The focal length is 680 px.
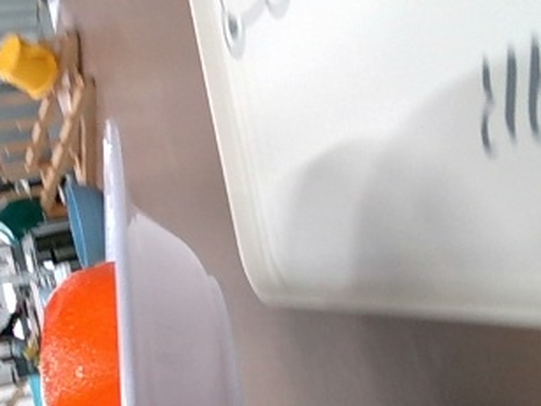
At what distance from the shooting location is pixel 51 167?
1100mm

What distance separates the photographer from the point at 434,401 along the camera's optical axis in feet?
0.968

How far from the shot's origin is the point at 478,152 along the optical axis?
0.803 feet

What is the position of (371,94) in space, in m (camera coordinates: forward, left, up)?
(0.299, -0.042, 0.045)

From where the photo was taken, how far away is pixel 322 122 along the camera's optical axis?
13.45 inches

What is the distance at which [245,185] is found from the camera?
1.444 feet

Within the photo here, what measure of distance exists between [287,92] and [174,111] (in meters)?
0.249

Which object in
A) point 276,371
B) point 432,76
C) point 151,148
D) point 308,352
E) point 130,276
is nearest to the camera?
point 130,276

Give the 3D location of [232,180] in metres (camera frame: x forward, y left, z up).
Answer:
(0.445, 0.025, 0.014)

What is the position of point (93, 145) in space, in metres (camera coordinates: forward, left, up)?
(1.018, 0.268, 0.088)

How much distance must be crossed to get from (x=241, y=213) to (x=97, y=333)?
24.1cm

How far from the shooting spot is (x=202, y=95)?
52.3 centimetres

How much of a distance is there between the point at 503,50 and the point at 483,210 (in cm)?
5.4

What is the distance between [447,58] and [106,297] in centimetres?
14.5

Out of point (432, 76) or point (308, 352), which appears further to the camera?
point (308, 352)

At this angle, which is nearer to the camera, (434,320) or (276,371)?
(434,320)

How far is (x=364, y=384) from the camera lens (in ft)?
1.159

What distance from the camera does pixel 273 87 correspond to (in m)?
0.387

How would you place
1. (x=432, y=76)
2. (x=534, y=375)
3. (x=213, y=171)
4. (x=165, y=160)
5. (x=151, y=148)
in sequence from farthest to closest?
(x=151, y=148) > (x=165, y=160) > (x=213, y=171) > (x=432, y=76) > (x=534, y=375)

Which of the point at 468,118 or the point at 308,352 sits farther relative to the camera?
the point at 308,352

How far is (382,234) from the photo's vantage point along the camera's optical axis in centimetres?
30.8

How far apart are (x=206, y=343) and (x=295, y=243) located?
20.7 cm

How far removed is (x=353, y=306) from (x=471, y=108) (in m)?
0.121
